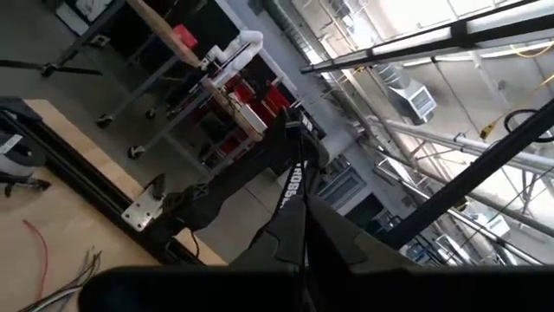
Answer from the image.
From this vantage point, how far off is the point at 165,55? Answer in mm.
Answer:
It's about 3268 mm away.
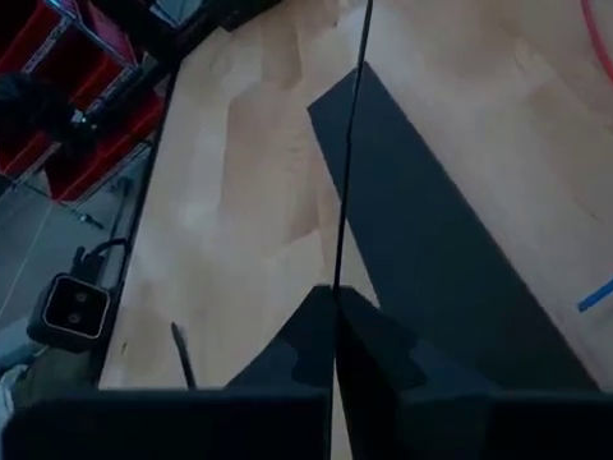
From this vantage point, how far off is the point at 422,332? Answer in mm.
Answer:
It's about 164 mm away.
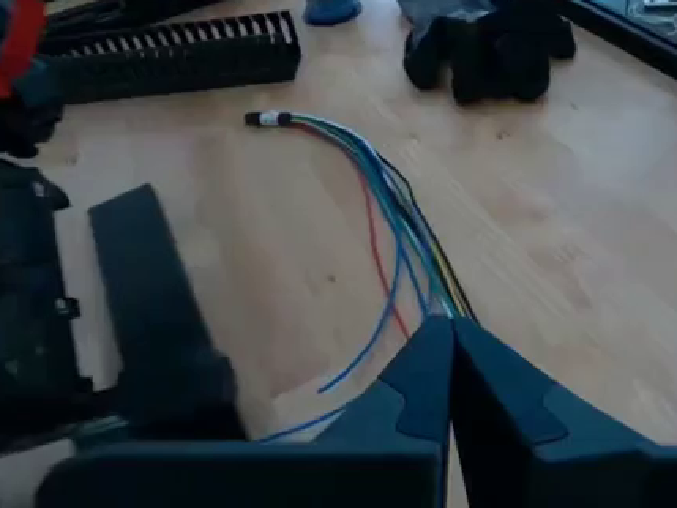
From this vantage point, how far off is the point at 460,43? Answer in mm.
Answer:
It's about 427 mm away.
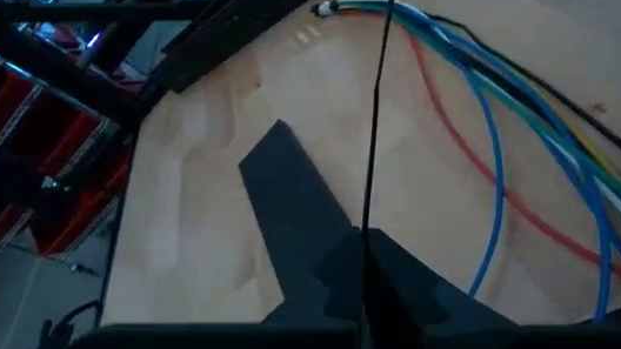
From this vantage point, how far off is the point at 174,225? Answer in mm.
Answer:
It's about 364 mm away.
